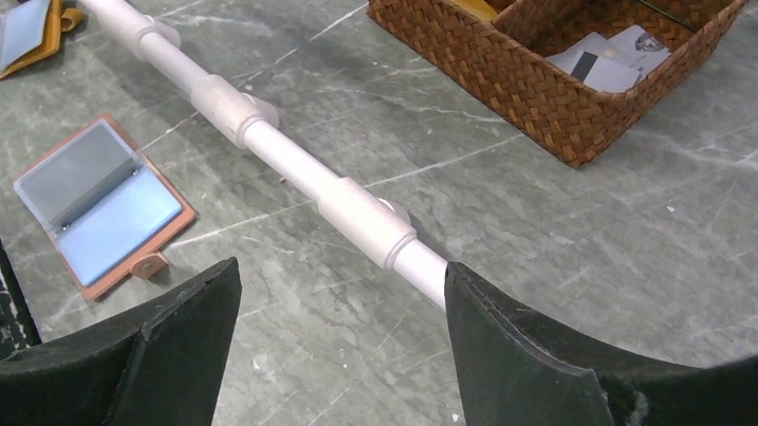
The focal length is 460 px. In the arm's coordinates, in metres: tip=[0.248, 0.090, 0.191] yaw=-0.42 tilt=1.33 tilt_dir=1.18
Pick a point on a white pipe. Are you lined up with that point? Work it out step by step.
White pipe: pixel (366, 218)
Spot straight below the gripper: (380, 363)
Gap right in the picture ≈ -0.004 m
Gap up in the picture ≈ 0.080 m
Picture right, in the arm's axes = (cos(yaw), sin(yaw)) = (cos(-0.42), sin(-0.42)) = (0.913, -0.408)
Picture up, in the arm's axes = (-sin(yaw), cos(yaw)) = (0.408, 0.913)
Move = gap right × picture right + gap up × picture up = -0.004 × (0.913, -0.408) + 0.080 × (0.408, 0.913) = (0.029, 0.075) m
New position = tip + move = (0.248, 0.090) + (0.029, 0.075) = (0.277, 0.165) m
Length of the move = √(0.029² + 0.075²) = 0.080 m
Lined up (within 0.02 m)? 0.080 ≥ 0.02, so no
